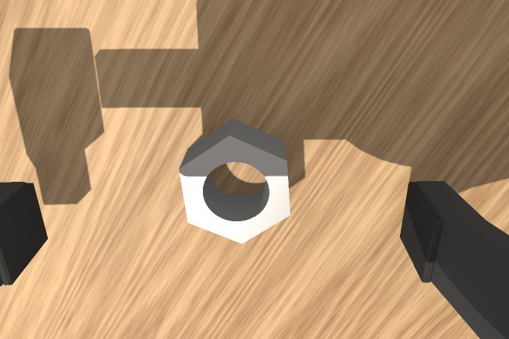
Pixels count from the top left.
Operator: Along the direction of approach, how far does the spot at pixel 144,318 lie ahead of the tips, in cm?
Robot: About 1.0 cm.
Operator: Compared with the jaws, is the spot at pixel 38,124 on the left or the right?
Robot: Left, no doubt.
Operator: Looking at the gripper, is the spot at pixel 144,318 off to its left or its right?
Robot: For the spot at pixel 144,318, it's left.
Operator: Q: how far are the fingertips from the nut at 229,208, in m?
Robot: 0.005 m away.
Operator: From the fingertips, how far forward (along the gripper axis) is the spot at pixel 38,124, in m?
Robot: The spot at pixel 38,124: 0.013 m.
